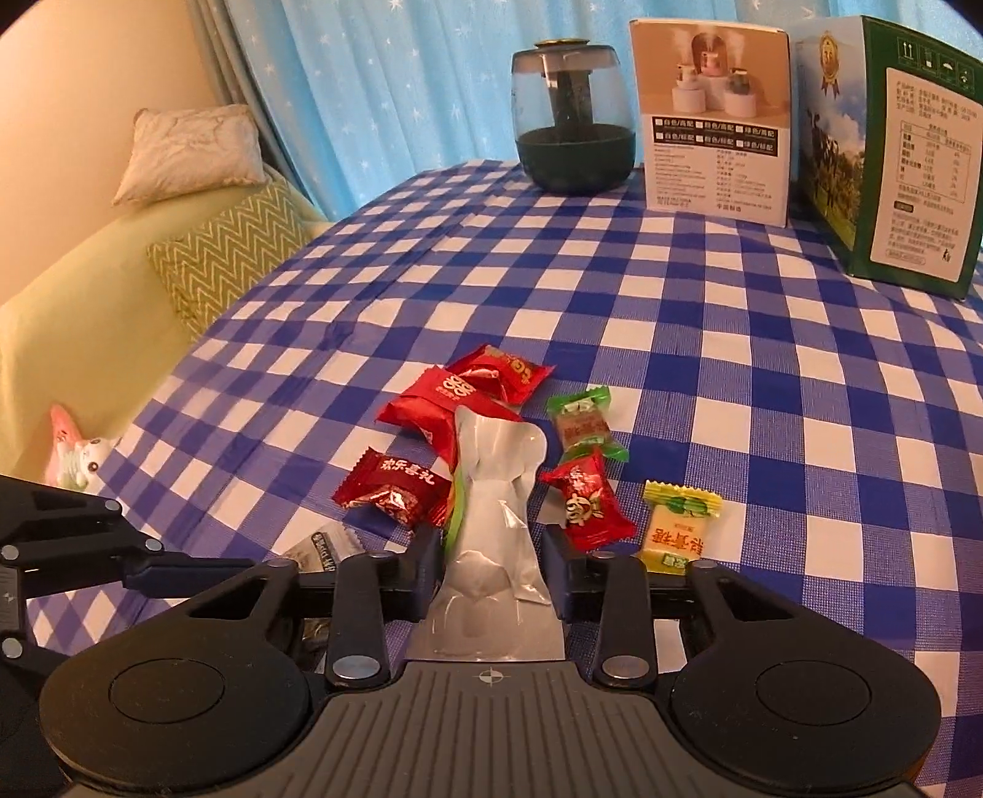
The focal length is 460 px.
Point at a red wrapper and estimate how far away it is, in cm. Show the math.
Location: (428, 406)
Edges: (430, 445), (471, 385)
Apparent size = sqrt((471 - 430)^2 + (445 - 385)^2) = 73 px
Real size: about 3.4 cm
Depth = focal length * real size / apparent size = 460 * 3.4 / 73 = 21.4 cm
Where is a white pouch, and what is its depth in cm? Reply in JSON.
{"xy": [493, 608], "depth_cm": 11.8}
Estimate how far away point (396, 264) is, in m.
0.37
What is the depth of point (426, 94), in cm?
73.7
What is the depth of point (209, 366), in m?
0.33
